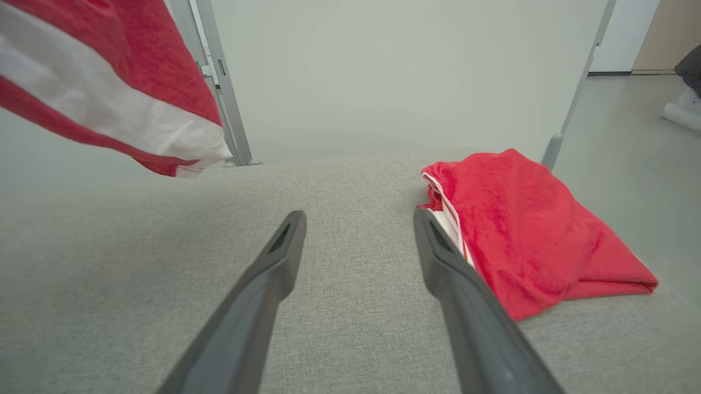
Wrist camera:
Operator: From the camera's point of view, is point (197, 225) or point (88, 165) farther away? Answer in a sentence.
Robot: Of point (88, 165) and point (197, 225), the one sitting further away is point (88, 165).
Operator: Is point (344, 283) more than 18 centimetres from where the picture was taken?
Robot: yes
Operator: what is distance of point (477, 295) to the camera
In cm, please. Round it. Answer in a sentence.
Robot: By my estimate, point (477, 295) is 7 centimetres from the camera.
Operator: Given point (626, 306) and point (277, 251), return the one closer to the camera. Answer in a sentence.
Robot: Checking point (626, 306) against point (277, 251), the one with less depth is point (277, 251).
Operator: Could you estimate how far point (260, 183) is from the camera? In cm, please. Round it. Answer in a sentence.
Robot: In camera coordinates, point (260, 183) has a depth of 40 centimetres.
Operator: how far between point (260, 183) and point (277, 251)
In cm, please. Round it. Answer in a sentence.
Robot: From point (260, 183) to point (277, 251) it is 34 centimetres.
